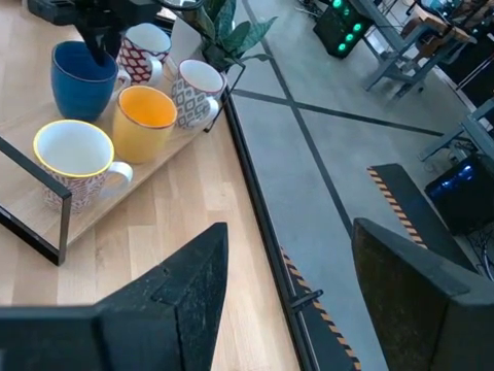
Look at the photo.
The breadth of the grey-patterned mug @ (200, 82) is about 0.078 m.
The longest measurement of the grey-patterned mug @ (200, 82) is around 0.118 m.
Between the blue mug @ (83, 80) and the grey-patterned mug @ (200, 82), the distance is 0.180 m.
